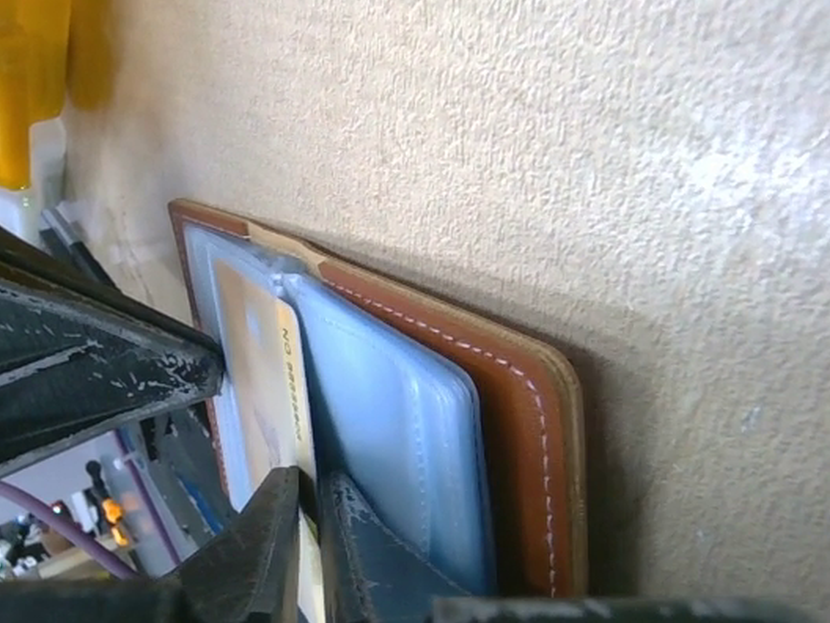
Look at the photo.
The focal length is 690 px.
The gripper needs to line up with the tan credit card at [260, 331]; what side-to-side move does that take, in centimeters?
1.1 cm to the left.
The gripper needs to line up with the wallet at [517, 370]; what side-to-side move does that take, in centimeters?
2.6 cm to the right.
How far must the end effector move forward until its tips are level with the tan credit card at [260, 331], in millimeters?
26 mm.
